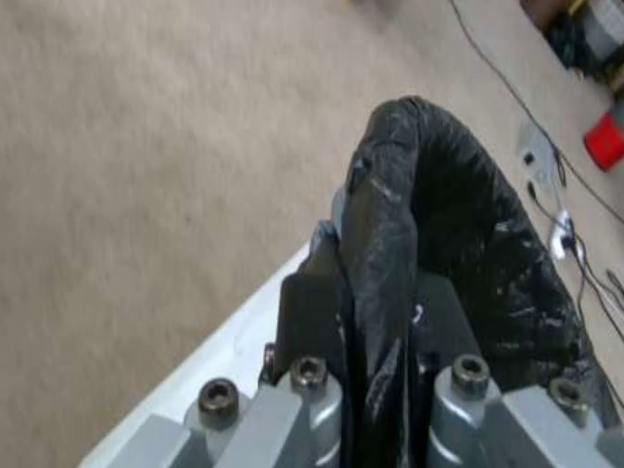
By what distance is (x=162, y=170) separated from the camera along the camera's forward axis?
701mm

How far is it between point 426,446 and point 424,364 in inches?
0.50

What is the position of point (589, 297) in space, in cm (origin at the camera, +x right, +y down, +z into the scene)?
(92.1, 16.0, 145.9)

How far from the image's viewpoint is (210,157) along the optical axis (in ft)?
2.528

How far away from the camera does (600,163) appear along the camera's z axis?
229.6cm

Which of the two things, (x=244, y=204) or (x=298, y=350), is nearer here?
(x=298, y=350)

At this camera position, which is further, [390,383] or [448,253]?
[448,253]

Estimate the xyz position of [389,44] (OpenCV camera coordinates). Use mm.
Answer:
(247, -442, 1430)

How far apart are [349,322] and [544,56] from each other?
307.3cm

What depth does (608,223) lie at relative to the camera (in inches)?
77.42

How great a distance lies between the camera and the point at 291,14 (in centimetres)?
116.1

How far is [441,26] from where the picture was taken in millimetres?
1822

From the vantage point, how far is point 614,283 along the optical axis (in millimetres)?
1665

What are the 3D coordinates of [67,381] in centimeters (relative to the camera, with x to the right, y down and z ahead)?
(-27.0, 12.3, 49.2)

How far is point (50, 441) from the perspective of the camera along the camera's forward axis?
0.459 metres

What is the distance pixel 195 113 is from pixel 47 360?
0.414 meters

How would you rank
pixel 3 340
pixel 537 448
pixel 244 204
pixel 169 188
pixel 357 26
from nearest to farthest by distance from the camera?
pixel 537 448, pixel 3 340, pixel 169 188, pixel 244 204, pixel 357 26

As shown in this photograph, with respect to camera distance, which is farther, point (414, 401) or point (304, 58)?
point (304, 58)

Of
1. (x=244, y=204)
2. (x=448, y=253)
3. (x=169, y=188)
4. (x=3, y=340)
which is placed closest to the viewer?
(x=448, y=253)

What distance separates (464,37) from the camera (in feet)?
6.349

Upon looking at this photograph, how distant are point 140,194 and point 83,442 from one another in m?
0.280

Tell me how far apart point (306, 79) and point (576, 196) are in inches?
55.05

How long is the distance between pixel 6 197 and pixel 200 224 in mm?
248
